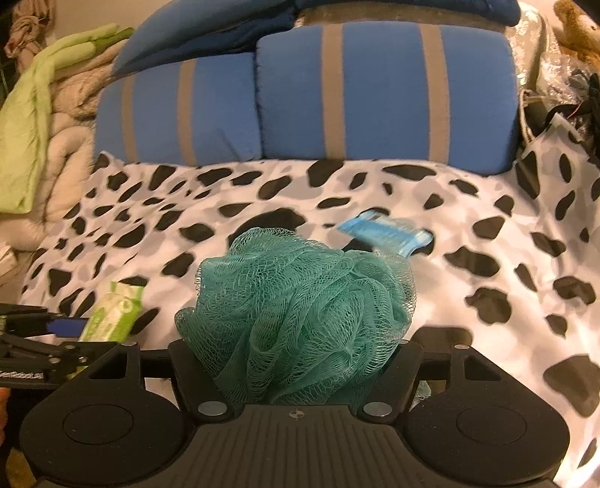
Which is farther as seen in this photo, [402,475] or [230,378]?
[230,378]

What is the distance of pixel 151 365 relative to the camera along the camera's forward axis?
0.258 feet

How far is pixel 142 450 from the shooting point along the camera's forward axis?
1.56 inches

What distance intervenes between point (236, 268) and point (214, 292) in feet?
0.037

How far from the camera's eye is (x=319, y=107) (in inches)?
20.96

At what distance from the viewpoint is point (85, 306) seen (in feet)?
1.259

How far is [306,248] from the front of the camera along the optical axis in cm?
9.7

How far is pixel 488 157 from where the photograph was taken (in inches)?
17.95

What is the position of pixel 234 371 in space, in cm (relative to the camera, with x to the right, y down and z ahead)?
(-1.9, 3.3, 7.8)

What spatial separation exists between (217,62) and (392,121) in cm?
45.5

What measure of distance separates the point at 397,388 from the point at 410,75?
577mm

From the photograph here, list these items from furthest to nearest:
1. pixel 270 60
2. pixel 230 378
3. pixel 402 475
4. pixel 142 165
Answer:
pixel 142 165 → pixel 270 60 → pixel 230 378 → pixel 402 475

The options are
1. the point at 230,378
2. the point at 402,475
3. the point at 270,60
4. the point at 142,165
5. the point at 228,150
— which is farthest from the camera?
the point at 142,165

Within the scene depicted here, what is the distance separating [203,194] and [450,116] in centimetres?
54.1

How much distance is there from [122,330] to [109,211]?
2.059 feet

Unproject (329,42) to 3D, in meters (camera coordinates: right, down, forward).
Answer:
(0.068, -0.460, 0.458)

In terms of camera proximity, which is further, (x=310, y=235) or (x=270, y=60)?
(x=270, y=60)

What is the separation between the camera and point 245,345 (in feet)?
0.261

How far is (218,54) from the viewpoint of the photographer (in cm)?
55.9

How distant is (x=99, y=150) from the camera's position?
68.9cm

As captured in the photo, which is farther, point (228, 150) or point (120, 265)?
point (228, 150)

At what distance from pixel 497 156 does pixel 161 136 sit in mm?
828

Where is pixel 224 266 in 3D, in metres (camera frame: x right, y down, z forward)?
(-0.026, 0.002, 0.098)
